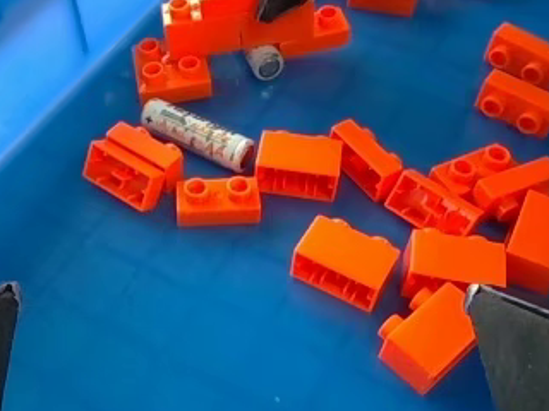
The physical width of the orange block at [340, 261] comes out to 2.9 centimeters.
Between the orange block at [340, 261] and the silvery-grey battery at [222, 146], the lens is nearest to the orange block.
